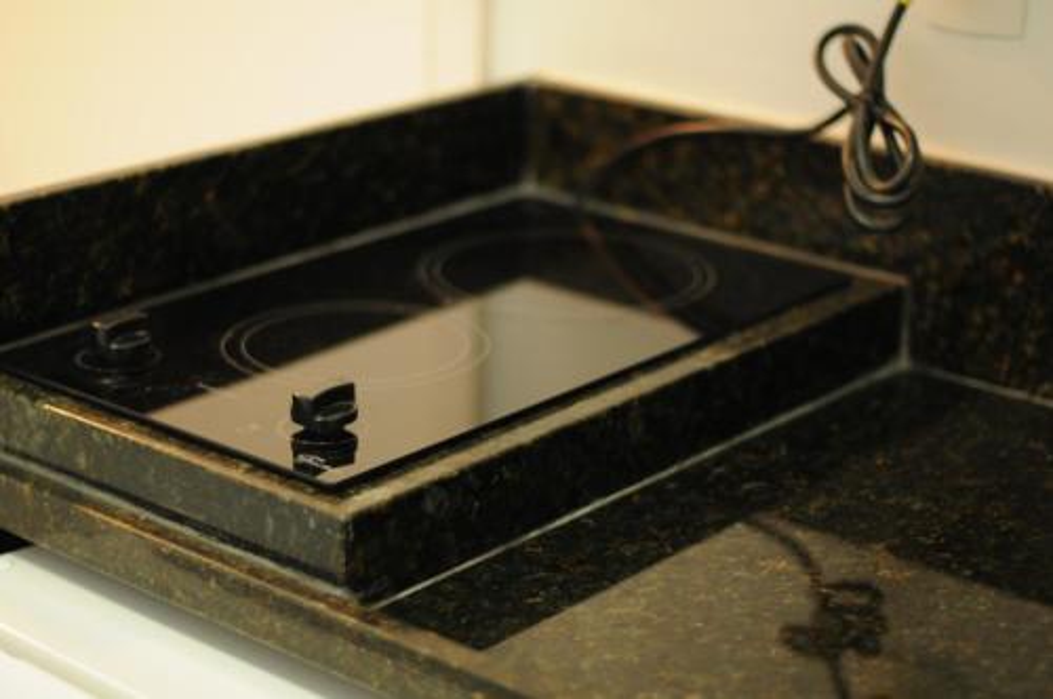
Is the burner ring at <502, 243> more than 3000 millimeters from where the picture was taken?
no
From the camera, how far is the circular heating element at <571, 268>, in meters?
1.876 meters.
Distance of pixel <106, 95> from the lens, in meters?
Roughly 1.841 meters.
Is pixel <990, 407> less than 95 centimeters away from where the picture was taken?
no
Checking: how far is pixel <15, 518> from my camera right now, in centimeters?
The camera is 163.9 centimeters from pixel <15, 518>.
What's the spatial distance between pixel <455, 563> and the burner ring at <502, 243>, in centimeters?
Around 41.4 centimeters, point to point.
